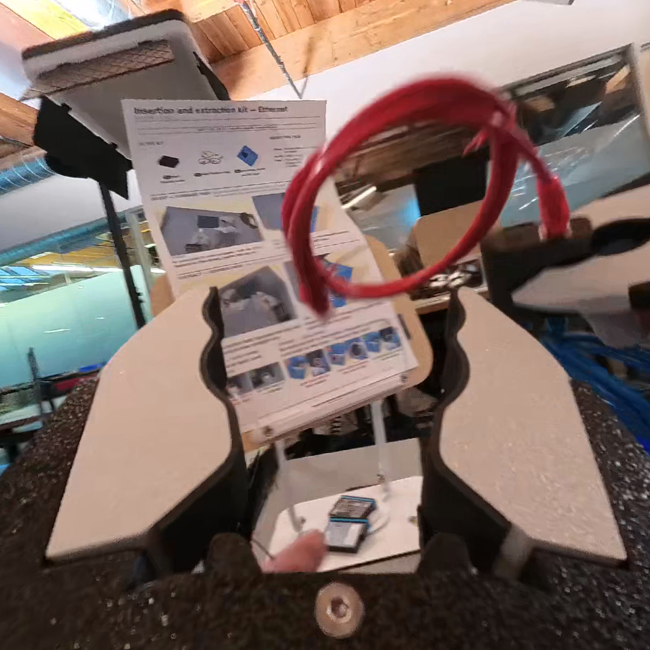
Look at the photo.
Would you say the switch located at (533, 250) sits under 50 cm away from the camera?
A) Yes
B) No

A

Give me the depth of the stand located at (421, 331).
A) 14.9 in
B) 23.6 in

B

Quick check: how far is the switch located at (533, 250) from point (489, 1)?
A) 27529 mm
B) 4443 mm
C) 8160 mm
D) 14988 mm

B

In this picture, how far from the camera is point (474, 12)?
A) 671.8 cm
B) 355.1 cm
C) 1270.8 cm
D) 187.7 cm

B

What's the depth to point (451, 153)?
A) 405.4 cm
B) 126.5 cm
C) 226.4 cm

A

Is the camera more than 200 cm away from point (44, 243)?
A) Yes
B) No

A

